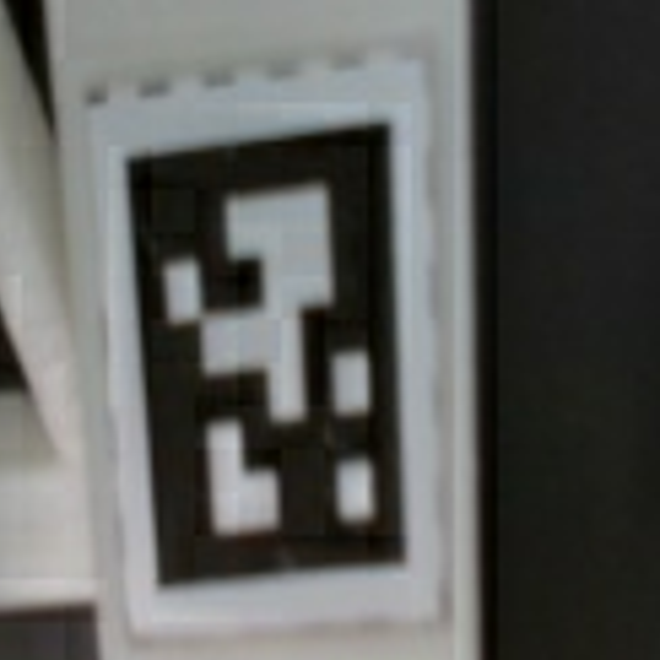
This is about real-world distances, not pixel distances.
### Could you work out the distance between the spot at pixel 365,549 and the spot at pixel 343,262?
I'd say 1.3 centimeters.

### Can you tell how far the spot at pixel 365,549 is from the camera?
Approximately 7.0 centimeters.

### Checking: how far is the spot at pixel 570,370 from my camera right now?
Approximately 10.0 centimeters.

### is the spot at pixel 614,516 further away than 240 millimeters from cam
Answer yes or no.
no

